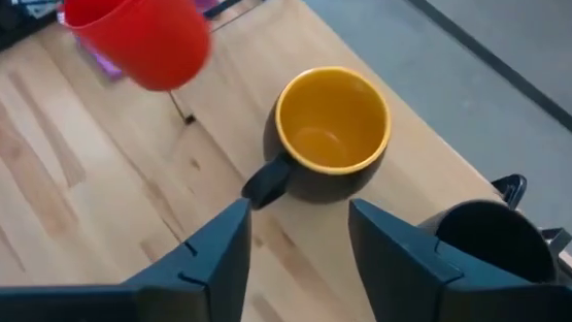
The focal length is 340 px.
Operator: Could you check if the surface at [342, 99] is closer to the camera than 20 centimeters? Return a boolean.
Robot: False
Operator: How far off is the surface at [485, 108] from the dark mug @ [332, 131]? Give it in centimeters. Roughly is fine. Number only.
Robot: 149
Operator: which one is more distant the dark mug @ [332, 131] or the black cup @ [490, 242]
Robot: dark mug
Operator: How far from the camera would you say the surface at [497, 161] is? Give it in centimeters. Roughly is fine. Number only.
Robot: 146
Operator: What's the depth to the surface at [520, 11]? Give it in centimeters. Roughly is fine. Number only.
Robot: 175
